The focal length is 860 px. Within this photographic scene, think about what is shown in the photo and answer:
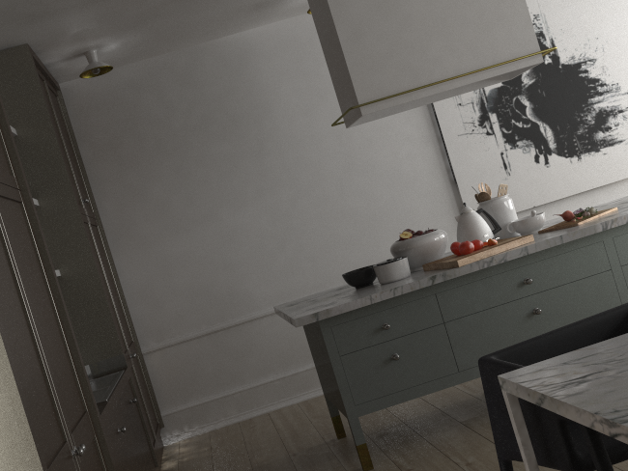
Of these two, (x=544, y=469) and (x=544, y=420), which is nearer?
(x=544, y=420)

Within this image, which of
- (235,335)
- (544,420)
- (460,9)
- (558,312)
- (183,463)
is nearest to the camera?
(544,420)

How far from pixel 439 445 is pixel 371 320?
0.62 meters

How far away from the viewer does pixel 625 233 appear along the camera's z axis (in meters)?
3.84

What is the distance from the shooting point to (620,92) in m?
5.80

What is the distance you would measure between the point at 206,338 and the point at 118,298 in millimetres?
616

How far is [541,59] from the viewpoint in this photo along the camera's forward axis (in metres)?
4.09

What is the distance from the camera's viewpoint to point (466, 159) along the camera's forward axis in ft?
18.5

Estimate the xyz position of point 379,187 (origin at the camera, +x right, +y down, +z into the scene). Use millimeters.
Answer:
(420, -309, 5593)

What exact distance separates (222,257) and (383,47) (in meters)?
1.98

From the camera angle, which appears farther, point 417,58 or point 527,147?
point 527,147

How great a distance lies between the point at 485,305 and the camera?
3.74 meters

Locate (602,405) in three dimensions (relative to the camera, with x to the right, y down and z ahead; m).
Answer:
(0.56, 0.33, 1.71)

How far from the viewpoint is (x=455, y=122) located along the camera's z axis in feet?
18.5

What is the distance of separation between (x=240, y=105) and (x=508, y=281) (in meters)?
2.39

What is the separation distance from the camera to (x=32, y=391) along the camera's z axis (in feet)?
7.24

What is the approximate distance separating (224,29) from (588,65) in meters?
2.41

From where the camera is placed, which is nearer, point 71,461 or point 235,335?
point 71,461

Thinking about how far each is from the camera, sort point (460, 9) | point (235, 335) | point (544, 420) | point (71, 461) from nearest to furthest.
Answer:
1. point (544, 420)
2. point (71, 461)
3. point (460, 9)
4. point (235, 335)

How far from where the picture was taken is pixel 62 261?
4273 millimetres

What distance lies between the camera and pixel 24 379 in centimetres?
216

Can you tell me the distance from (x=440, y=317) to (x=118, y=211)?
2465 mm

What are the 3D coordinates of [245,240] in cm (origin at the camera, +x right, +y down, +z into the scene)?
(-44, 3, 546)
